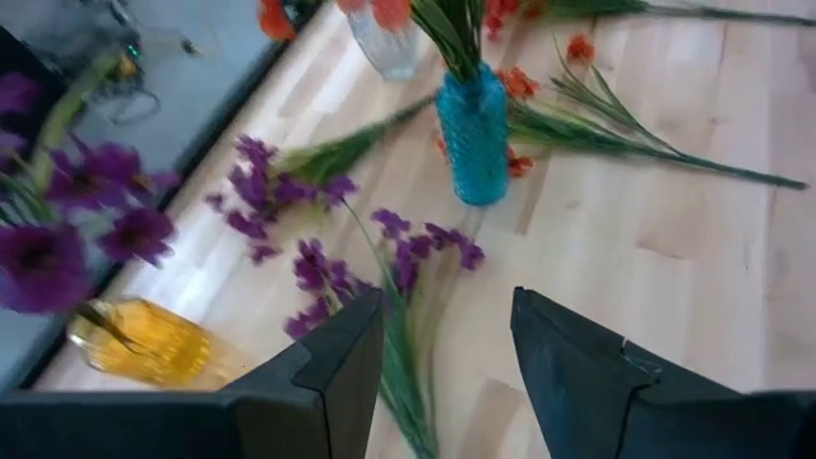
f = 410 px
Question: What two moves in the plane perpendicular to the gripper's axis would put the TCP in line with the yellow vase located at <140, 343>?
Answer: left 22.3cm and down 13.5cm

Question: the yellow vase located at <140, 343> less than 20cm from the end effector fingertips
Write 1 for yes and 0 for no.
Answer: 0

